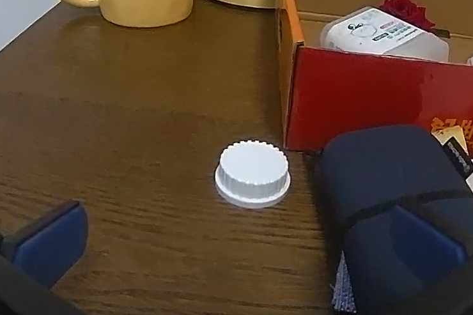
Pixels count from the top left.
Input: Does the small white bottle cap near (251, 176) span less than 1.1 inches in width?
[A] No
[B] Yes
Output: A
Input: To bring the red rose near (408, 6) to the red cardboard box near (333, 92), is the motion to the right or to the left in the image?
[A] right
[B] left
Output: B
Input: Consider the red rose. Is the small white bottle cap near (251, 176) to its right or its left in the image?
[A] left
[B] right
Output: A
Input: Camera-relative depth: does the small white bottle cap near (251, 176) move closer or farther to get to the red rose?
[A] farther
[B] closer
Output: A
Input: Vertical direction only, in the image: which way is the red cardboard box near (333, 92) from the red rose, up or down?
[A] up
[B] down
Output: B
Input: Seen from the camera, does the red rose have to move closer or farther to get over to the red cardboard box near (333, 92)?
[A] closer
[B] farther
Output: A
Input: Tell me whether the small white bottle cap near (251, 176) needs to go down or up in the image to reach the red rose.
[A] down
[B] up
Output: B
